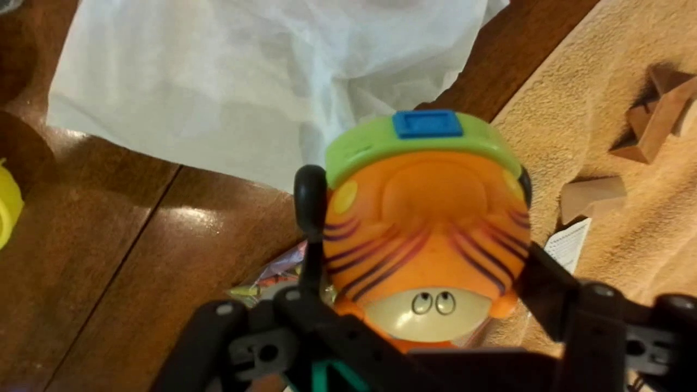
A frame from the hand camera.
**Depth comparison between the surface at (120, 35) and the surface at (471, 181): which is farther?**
The surface at (120, 35).

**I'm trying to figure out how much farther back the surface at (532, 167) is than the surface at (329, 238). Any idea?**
14.5 centimeters.

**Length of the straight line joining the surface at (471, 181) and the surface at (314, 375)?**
7.7 centimeters.

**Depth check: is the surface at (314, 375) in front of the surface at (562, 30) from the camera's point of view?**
Yes.

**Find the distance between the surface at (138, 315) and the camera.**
28.3 centimeters.

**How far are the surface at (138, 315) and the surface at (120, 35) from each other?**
19.1 centimeters.

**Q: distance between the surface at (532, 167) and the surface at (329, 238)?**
20.2 centimeters.

